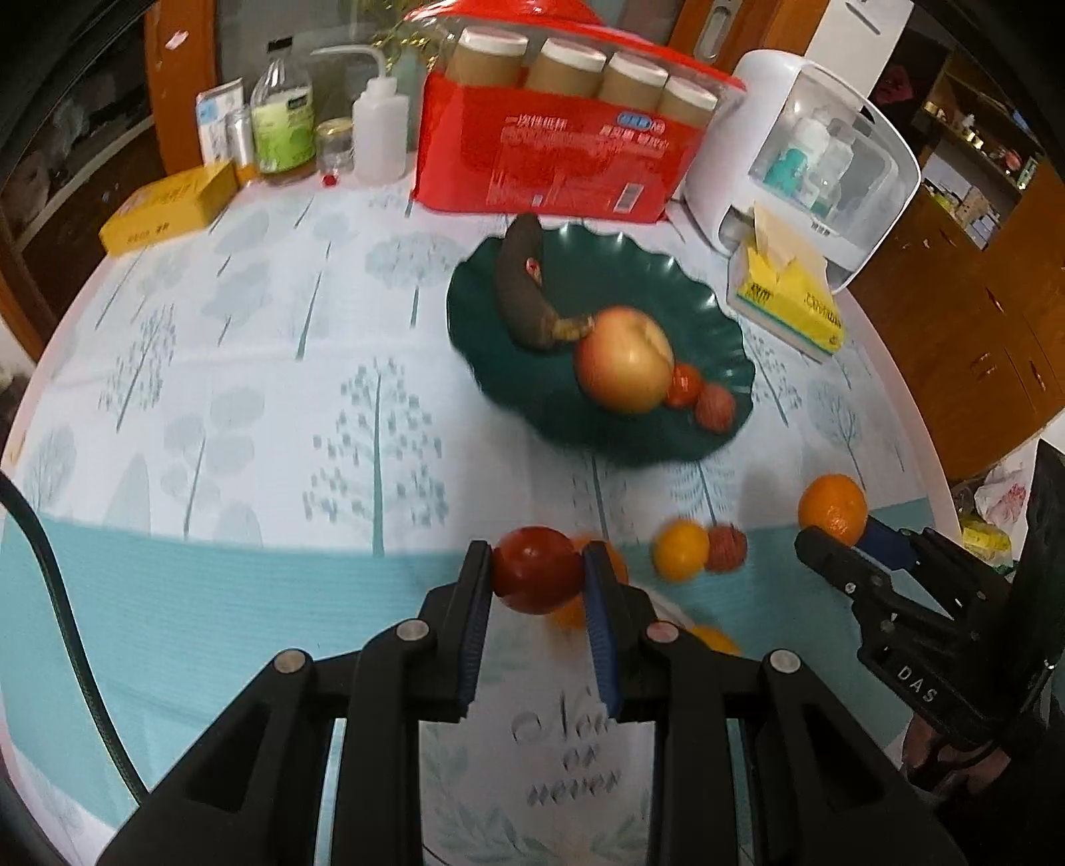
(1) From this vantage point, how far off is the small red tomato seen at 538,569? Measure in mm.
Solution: It's roughly 108 millimeters from the lens.
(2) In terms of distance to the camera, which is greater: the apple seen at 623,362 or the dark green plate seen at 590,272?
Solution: My answer is the dark green plate.
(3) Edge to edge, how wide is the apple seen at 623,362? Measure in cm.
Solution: About 5.8 centimeters across.
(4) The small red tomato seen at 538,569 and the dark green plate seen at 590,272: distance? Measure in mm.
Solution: It's about 301 millimeters.
